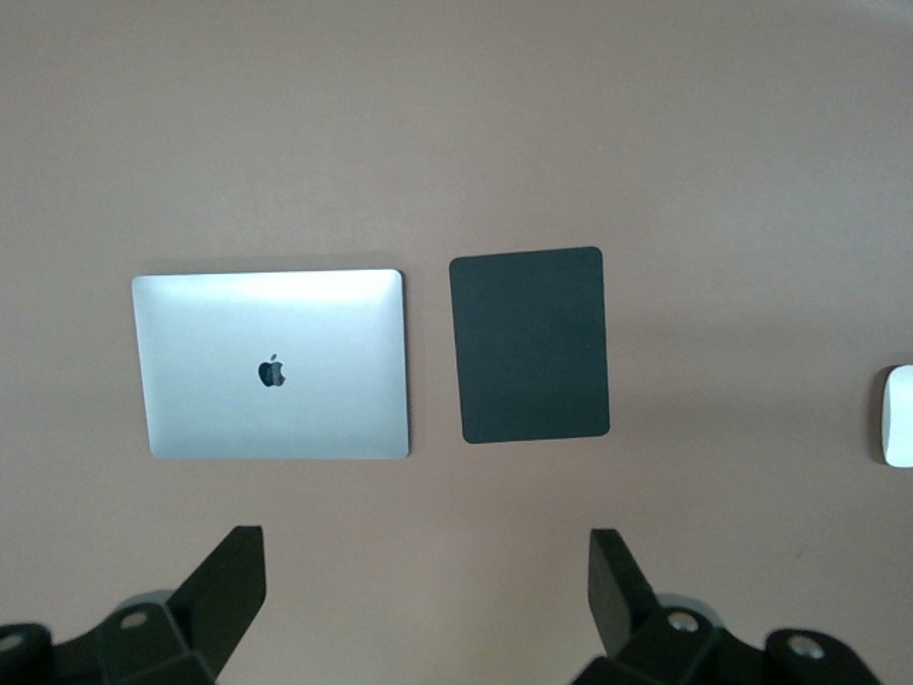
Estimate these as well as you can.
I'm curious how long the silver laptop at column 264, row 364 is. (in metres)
0.306 meters
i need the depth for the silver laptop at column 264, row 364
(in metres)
0.620 meters
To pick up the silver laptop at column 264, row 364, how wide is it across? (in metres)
0.210 meters
